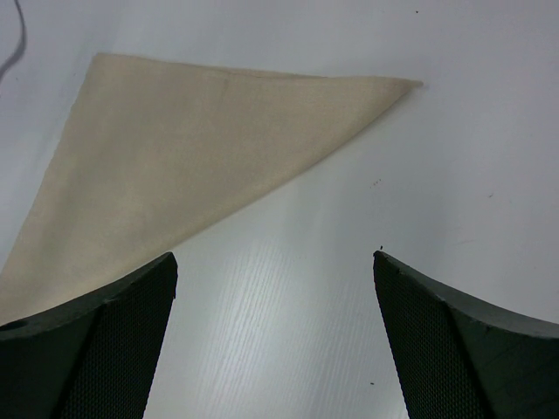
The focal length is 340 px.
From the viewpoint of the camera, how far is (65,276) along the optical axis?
0.454 m

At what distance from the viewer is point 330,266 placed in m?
0.350

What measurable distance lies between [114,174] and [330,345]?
0.351m

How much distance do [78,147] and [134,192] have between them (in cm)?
13.2

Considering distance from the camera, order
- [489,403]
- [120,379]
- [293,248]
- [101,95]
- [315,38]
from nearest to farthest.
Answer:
[489,403] → [120,379] → [293,248] → [315,38] → [101,95]

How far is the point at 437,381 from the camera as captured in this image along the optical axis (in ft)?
0.298

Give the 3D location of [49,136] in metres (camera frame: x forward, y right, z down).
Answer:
(0.518, -0.350, -0.113)

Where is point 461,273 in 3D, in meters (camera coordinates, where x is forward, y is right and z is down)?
(0.312, 0.169, 0.058)

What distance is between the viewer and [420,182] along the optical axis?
339 mm

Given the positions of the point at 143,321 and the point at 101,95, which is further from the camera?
the point at 101,95

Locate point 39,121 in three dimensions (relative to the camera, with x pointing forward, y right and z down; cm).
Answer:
(53.1, -37.5, -13.9)

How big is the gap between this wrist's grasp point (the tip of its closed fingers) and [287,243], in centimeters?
22.0

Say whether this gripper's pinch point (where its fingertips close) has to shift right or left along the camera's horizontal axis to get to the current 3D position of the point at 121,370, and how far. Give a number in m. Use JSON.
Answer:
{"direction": "left", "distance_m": 0.043}

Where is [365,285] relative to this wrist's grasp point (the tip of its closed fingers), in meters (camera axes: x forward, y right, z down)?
(0.187, 0.088, 0.053)

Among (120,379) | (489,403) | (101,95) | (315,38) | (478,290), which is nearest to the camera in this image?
(489,403)

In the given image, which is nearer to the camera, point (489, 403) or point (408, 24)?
point (489, 403)

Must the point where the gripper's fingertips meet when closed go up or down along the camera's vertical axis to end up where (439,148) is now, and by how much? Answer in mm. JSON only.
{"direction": "up", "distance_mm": 82}

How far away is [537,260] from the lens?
0.970 feet

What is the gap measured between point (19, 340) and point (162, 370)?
14.61 inches

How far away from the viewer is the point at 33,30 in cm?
58.3

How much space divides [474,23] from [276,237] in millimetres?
307

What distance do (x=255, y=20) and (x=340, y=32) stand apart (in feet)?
0.383

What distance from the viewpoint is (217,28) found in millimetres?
457

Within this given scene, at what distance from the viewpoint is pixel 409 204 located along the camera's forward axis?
33.8 centimetres

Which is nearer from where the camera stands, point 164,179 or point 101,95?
point 164,179

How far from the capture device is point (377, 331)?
32.4 centimetres
